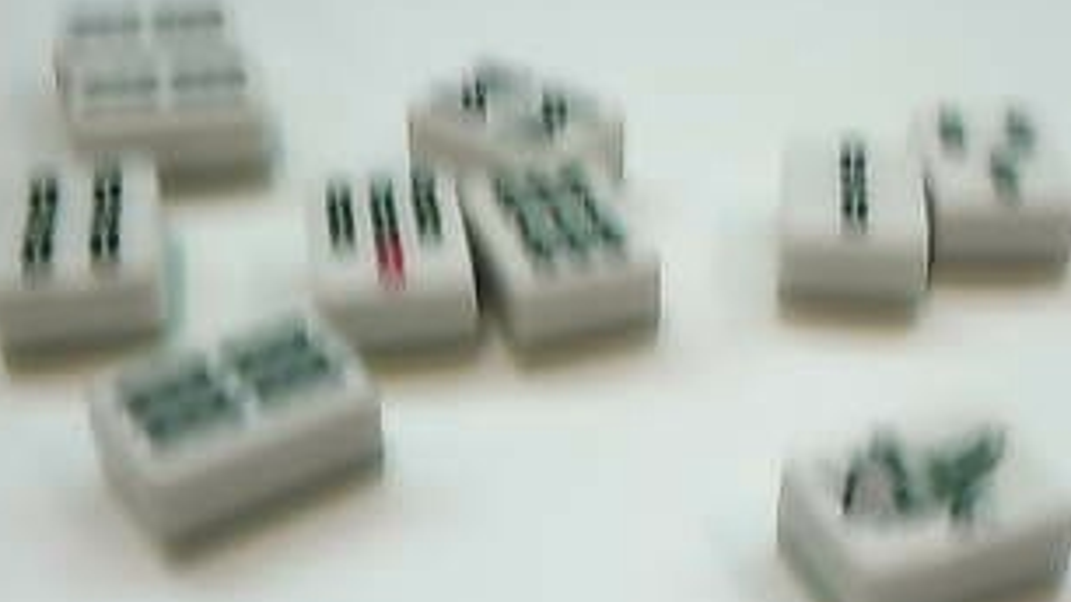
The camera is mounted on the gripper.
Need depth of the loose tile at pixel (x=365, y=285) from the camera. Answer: 0.316 m
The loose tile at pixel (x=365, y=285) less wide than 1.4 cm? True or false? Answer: false
